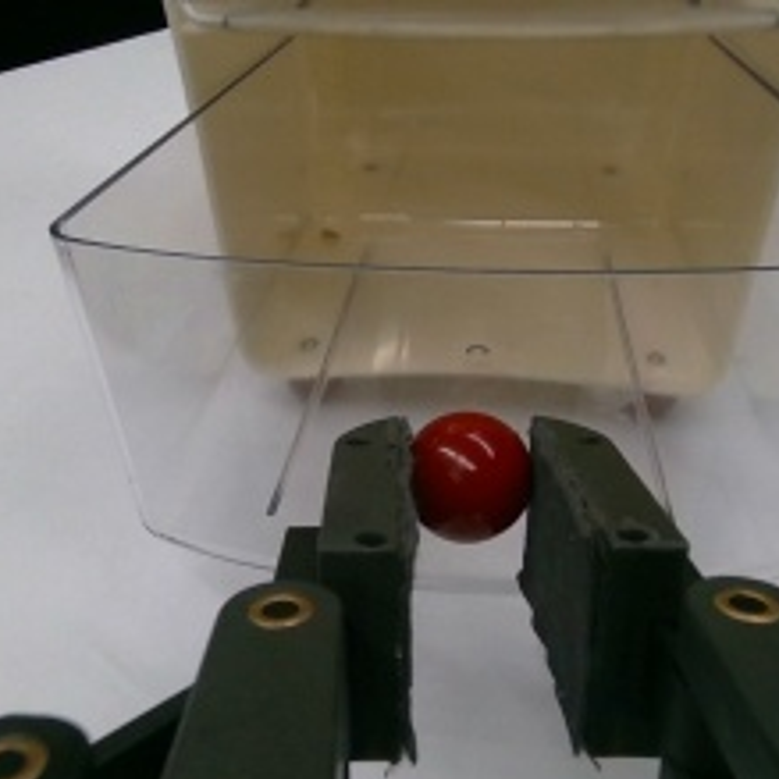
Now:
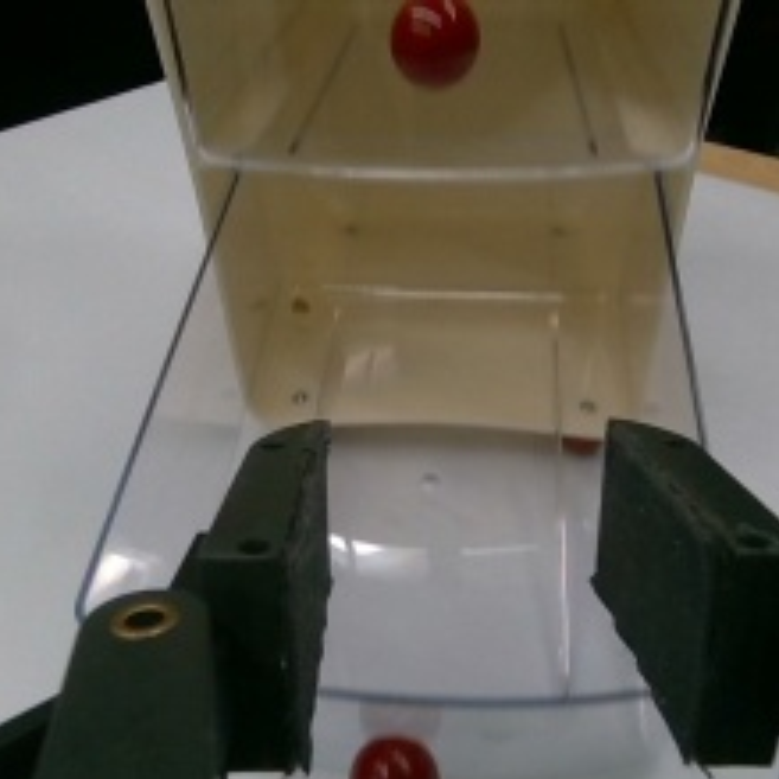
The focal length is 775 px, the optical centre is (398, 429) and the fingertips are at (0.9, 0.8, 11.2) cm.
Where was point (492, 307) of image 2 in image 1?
[538, 246]
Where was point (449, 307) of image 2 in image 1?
[488, 245]
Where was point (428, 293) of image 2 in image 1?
[462, 229]
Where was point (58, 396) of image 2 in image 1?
[27, 345]
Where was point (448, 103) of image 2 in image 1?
out of view
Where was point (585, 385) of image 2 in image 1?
[652, 334]
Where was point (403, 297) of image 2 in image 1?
[435, 229]
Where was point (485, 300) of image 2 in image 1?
[530, 238]
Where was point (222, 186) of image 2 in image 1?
[224, 72]
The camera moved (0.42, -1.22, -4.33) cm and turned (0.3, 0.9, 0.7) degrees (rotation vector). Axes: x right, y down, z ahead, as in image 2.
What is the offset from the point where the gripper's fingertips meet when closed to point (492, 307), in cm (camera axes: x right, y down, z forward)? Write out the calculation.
Match in image 1: (538, 246)
Lens distortion: small
Corrected for the turn = (538, 246) rotated by (-0.3, -0.9, -0.7) degrees = (523, 249)
Shift in y = 249 - 307 = -58 px
Pixels from centre = 249 - 429 = -180 px
Depth = (focal length · move down - pixels from centre · move ahead) / shift = (775 · (-1.22) - (-180) · (-4.33)) / (-58) = (-945.5 - 779.4) / (-58) = -1724.9 / (-58) = 29.7 cm
Right of the camera = (x - centre x) · depth / focal length = (492 - 398) · 29.7 / 775 = 3.6 cm
Down from the camera = (y - centre y) · depth / focal length = (307 - 429) · 29.7 / 775 = -4.7 cm
Offset = (right, down, depth) - fingertips = (3.6, -4.7, 29.7) - (0.9, 0.8, 11.2) = (2.7, -5.5, 18.5) cm
Between the fingers? no
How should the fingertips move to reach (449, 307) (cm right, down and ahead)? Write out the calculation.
Match in image 1: (488, 245)
Lens distortion: small
Corrected for the turn = (488, 245) rotated by (-0.3, -0.9, -0.7) degrees = (473, 249)
Shift in y = 249 - 307 = -58 px
Pixels from centre = 249 - 429 = -180 px
Depth = (focal length · move down - pixels from centre · move ahead) / shift = (775 · (-1.22) - (-180) · (-4.33)) / (-58) = (-945.5 - 779.4) / (-58) = -1724.9 / (-58) = 29.7 cm
Right of the camera = (x - centre x) · depth / focal length = (449 - 398) · 29.7 / 775 = 2.0 cm
Down from the camera = (y - centre y) · depth / focal length = (307 - 429) · 29.7 / 775 = -4.7 cm
Offset = (right, down, depth) - fingertips = (2.0, -4.7, 29.7) - (0.9, 0.8, 11.2) = (1.1, -5.5, 18.5) cm
Between the fingers? no
